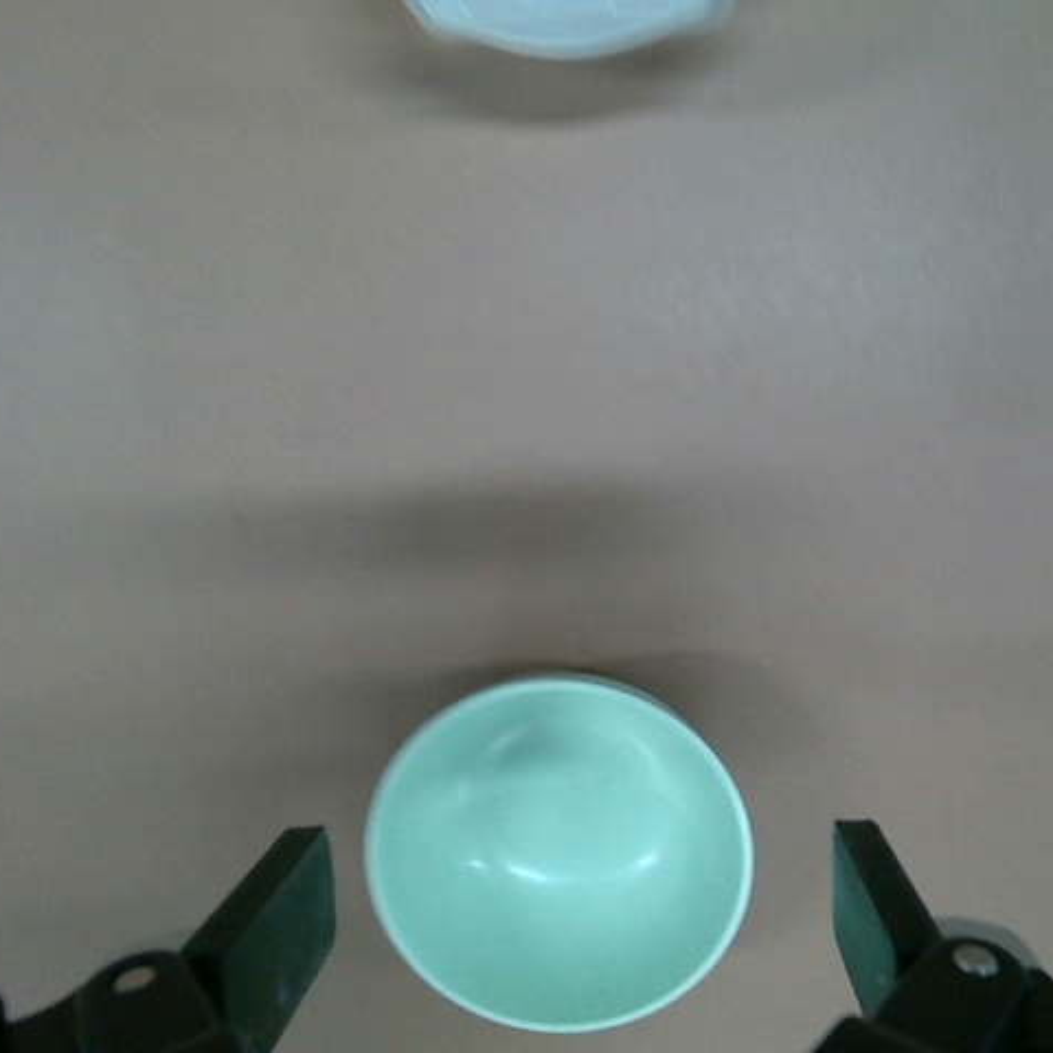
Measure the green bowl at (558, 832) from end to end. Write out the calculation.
Actual size ≈ 13.0 cm
Edge pixels: (427, 724), (690, 988)
Apparent size = sqrt((690 - 427)^2 + (988 - 724)^2) = 373 px
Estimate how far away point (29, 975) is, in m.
0.36
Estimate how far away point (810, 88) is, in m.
0.30
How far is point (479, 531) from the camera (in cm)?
32.6
